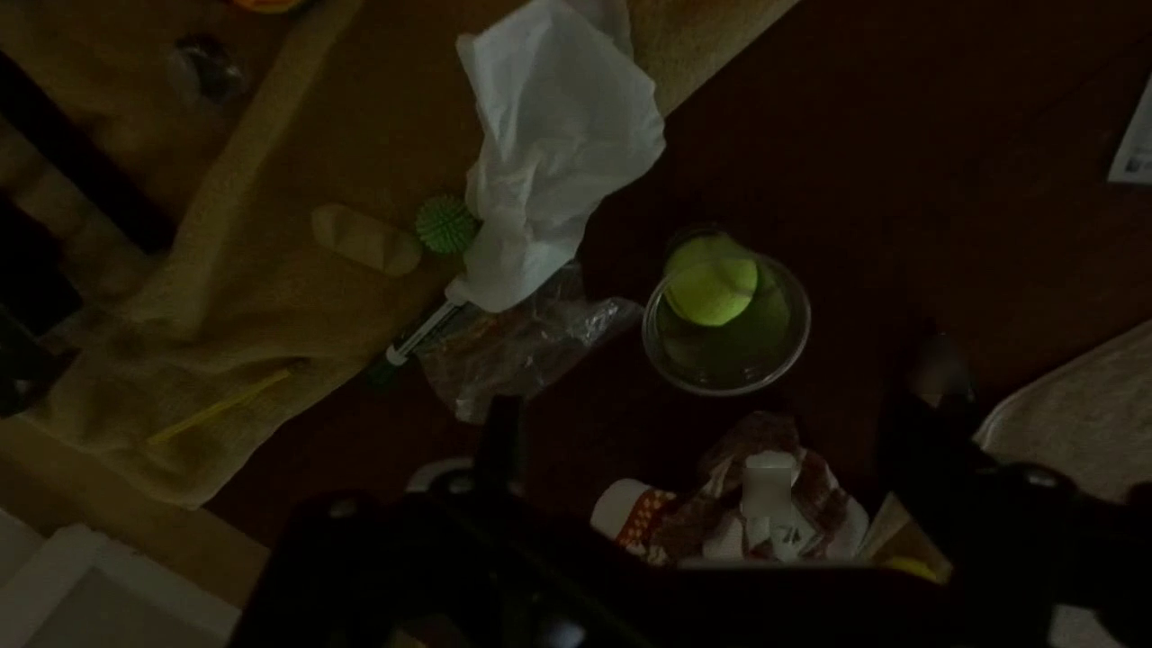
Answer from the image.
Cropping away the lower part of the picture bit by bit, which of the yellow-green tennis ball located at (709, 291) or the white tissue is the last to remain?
the white tissue
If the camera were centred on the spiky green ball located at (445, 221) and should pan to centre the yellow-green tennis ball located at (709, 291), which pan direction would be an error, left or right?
left
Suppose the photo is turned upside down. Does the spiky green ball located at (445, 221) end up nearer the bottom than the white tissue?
no
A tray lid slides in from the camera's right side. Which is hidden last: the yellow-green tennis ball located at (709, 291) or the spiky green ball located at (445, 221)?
the spiky green ball
